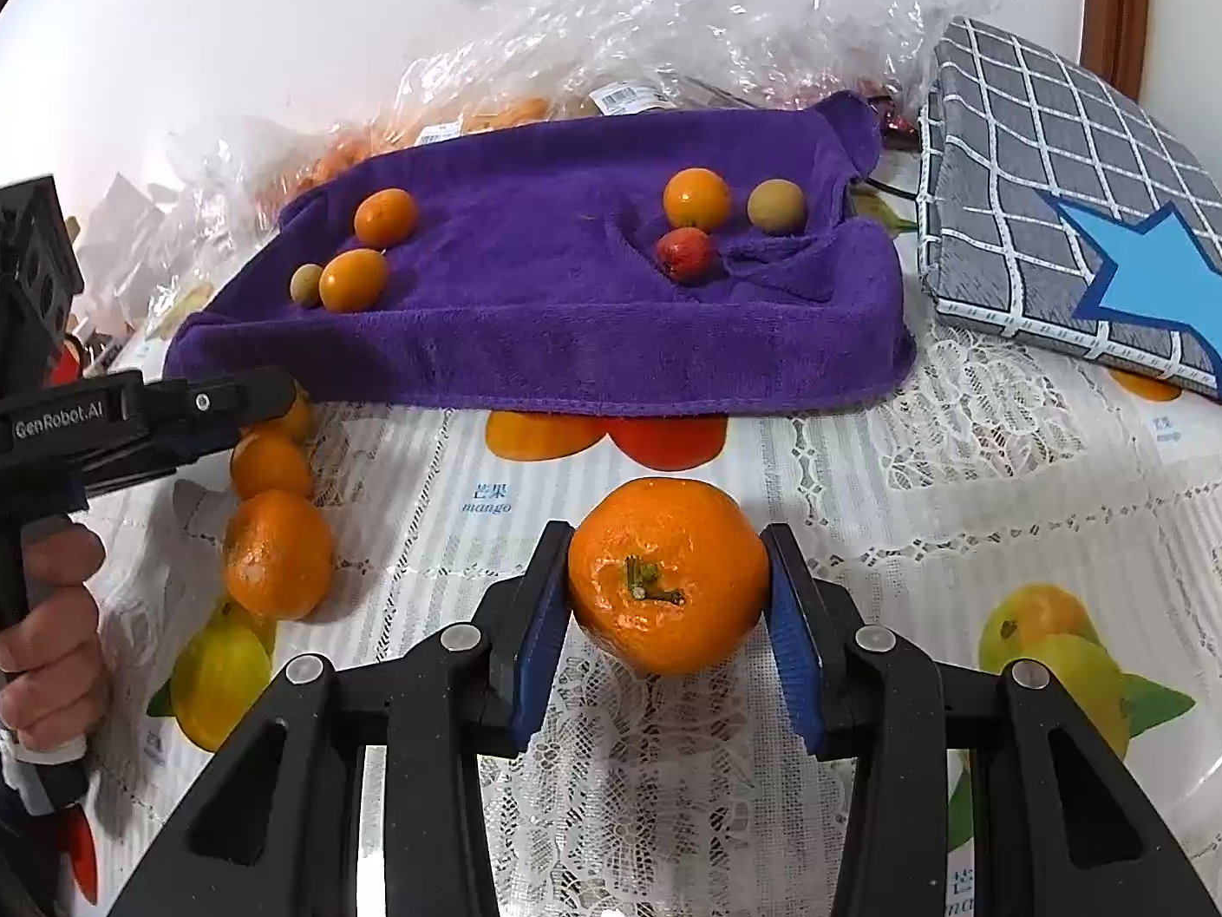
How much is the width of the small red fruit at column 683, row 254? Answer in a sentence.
The physical width of the small red fruit at column 683, row 254 comes out to 2.3 cm.
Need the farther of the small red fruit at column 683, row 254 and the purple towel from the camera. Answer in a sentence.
Measured from the camera, the farther of the small red fruit at column 683, row 254 and the purple towel is the purple towel.
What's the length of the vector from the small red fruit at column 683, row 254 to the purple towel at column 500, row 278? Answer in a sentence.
The small red fruit at column 683, row 254 and the purple towel at column 500, row 278 are 9.1 cm apart.
